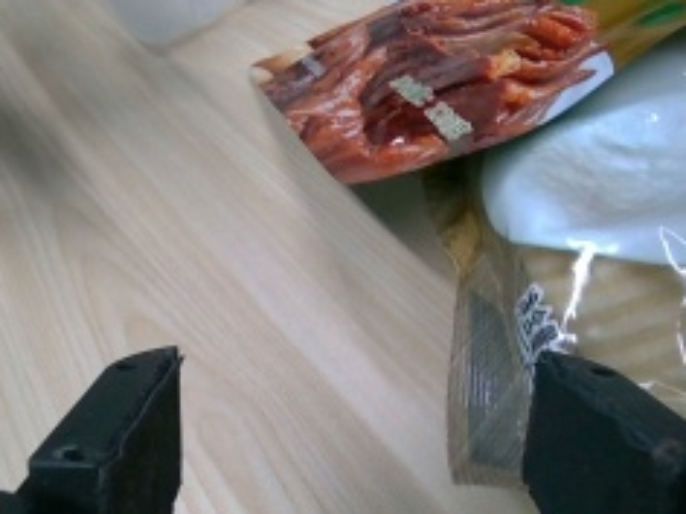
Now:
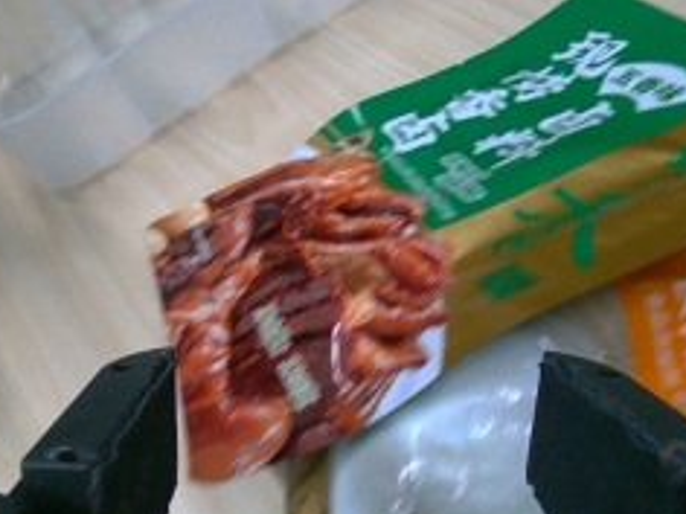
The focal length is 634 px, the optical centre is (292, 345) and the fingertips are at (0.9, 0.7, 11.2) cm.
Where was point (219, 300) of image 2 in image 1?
[342, 93]
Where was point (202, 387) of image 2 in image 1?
[339, 146]
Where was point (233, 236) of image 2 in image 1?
[351, 47]
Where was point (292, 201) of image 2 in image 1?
[410, 13]
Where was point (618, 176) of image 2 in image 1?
out of view
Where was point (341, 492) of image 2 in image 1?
[509, 187]
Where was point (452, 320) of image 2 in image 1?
[612, 45]
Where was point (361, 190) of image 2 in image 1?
[481, 1]
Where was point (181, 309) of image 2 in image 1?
[300, 108]
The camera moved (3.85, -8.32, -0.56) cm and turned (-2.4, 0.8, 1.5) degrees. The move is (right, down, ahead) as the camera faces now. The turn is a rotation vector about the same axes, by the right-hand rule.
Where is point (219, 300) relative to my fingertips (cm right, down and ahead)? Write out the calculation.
In image 1: (342, 93)
Lens distortion: small
With the camera's turn undone = (342, 93) rotated by (2.4, -0.8, -1.5) degrees = (327, 61)
Parallax in y = 61 - 300 = -239 px
Pixels from centre = 61 - 345 = -284 px
Depth = (focal length * move down - pixels from centre * move ahead) / parallax = (634 * (-8.32) - (-284) * (-0.56)) / (-239) = (-5274.88 - 159.04) / (-239) = -5433.92 / (-239) = 22.7 cm
Right of the camera = (x - centre x) * depth / focal length = (219 - 292) * 22.7 / 634 = -2.6 cm
Down from the camera = (y - centre y) * depth / focal length = (300 - 345) * 22.7 / 634 = -1.6 cm
Offset = (right, down, depth) - fingertips = (-2.6, -1.6, 22.7) - (0.9, 0.7, 11.2) = (-3.5, -2.3, 11.5) cm
Between the fingers? no
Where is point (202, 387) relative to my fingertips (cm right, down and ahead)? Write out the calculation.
In image 1: (339, 146)
Lens distortion: small
With the camera's turn undone = (339, 146) rotated by (2.4, -0.8, -1.5) degrees = (325, 116)
Parallax in y = 116 - 387 = -271 px
Pixels from centre = 116 - 345 = -229 px
Depth = (focal length * move down - pixels from centre * move ahead) / parallax = (634 * (-8.32) - (-229) * (-0.56)) / (-271) = (-5274.88 - 128.24) / (-271) = -5403.12 / (-271) = 19.9 cm
Right of the camera = (x - centre x) * depth / focal length = (202 - 292) * 19.9 / 634 = -2.8 cm
Down from the camera = (y - centre y) * depth / focal length = (387 - 345) * 19.9 / 634 = 1.3 cm
Offset = (right, down, depth) - fingertips = (-2.8, 1.3, 19.9) - (0.9, 0.7, 11.2) = (-3.7, 0.6, 8.7) cm
Between the fingers? no
